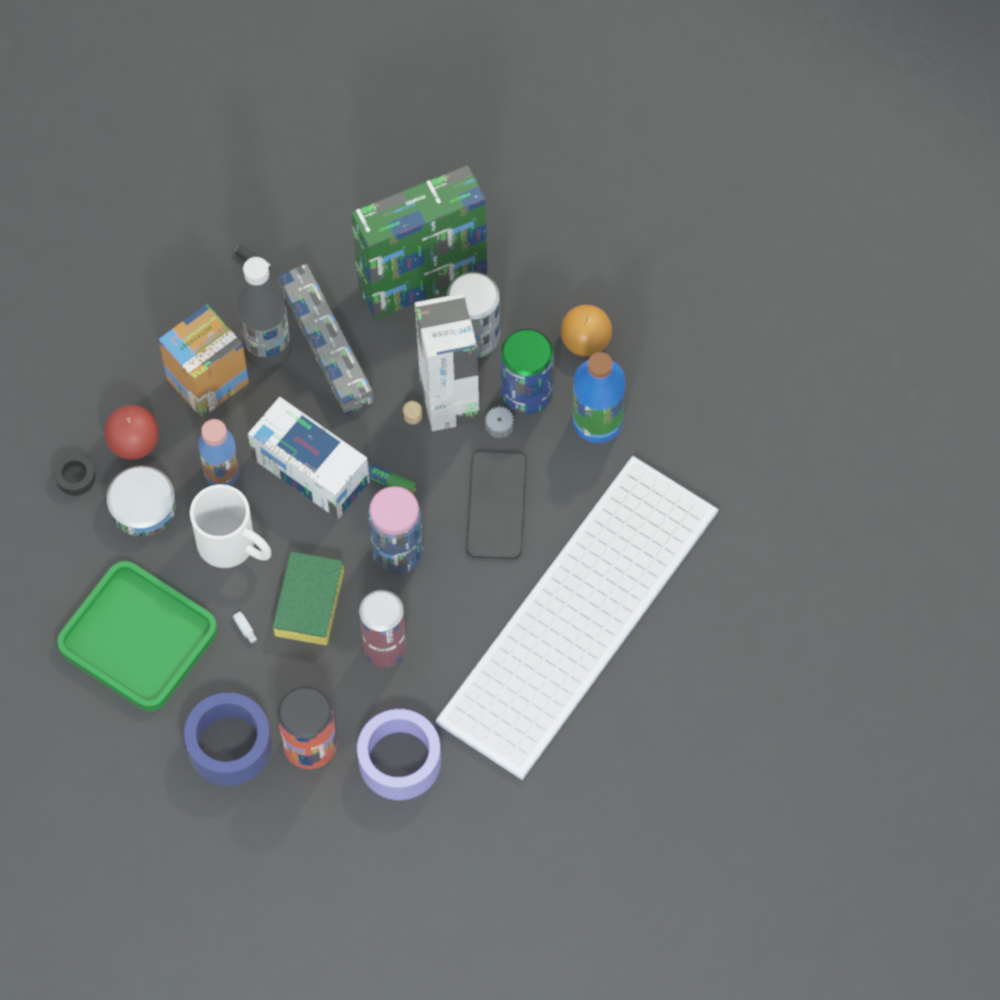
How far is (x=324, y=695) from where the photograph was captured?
14.752 ft

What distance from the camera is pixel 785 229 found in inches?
191.97

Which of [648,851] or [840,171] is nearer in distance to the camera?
[648,851]

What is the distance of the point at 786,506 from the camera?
15.486 feet

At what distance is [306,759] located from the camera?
179.10 inches

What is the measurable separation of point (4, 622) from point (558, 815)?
0.74 meters

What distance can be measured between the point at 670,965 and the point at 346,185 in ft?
3.73

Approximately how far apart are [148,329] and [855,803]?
1.10 m

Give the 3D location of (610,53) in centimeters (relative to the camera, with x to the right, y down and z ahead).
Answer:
(14.8, -59.7, 498.3)

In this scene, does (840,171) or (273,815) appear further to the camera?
(840,171)

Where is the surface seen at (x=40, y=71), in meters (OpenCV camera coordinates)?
(-0.614, -0.573, 4.979)

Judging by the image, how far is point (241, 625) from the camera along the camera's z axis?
465.1cm

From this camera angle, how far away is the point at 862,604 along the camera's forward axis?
15.310ft

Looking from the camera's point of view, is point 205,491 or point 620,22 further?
point 620,22

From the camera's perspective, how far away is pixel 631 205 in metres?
4.89

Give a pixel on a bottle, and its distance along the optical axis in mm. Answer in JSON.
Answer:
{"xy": [218, 454], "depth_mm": 4649}

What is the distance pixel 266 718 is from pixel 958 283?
107.6 cm

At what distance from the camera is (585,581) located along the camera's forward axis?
4665 millimetres
